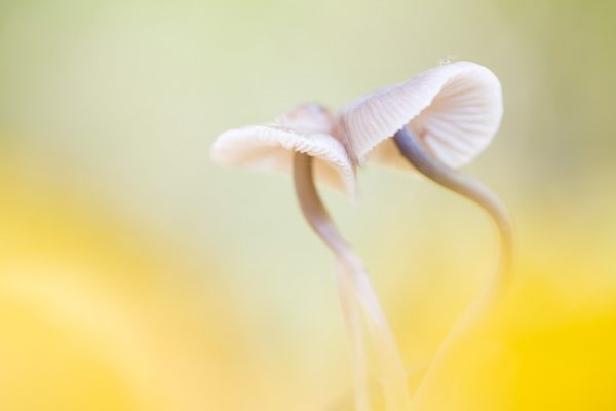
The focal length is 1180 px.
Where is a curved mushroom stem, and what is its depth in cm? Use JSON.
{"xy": [497, 216], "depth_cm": 10.9}
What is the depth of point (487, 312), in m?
0.105
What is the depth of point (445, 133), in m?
0.125
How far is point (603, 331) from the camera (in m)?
0.076
